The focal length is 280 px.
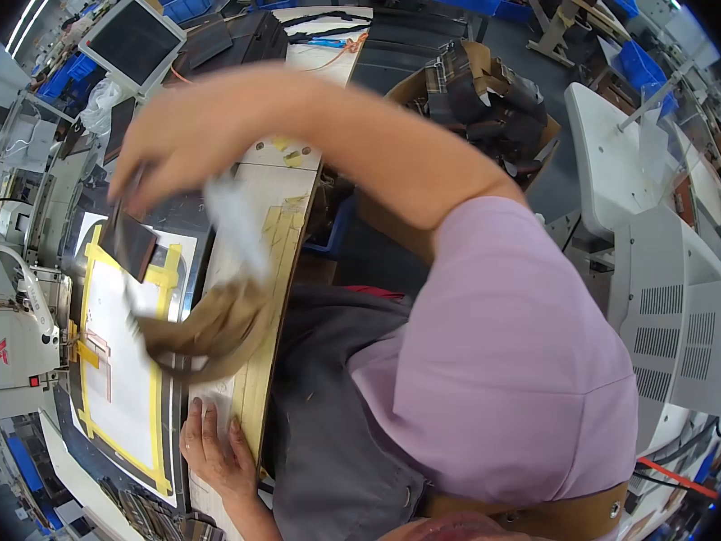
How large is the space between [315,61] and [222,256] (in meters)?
0.327

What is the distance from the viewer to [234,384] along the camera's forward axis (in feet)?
0.970

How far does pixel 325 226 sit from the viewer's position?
0.977 m

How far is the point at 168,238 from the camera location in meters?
0.296

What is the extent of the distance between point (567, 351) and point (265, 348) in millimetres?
294

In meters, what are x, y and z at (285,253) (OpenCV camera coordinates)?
(-0.086, -0.019, 0.312)

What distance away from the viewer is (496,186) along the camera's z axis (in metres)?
0.212

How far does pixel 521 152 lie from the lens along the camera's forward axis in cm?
54.7

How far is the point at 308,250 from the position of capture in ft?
3.385

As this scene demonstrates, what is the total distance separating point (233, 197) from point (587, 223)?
660 mm

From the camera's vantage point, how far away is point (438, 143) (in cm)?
17.8

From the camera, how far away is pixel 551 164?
1.106 m

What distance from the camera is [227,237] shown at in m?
0.316

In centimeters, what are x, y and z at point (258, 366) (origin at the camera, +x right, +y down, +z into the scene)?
(-12.0, 11.3, 29.7)

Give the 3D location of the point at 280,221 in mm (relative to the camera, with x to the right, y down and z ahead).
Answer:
(-95, -58, 317)

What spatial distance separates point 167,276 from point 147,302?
0.173ft
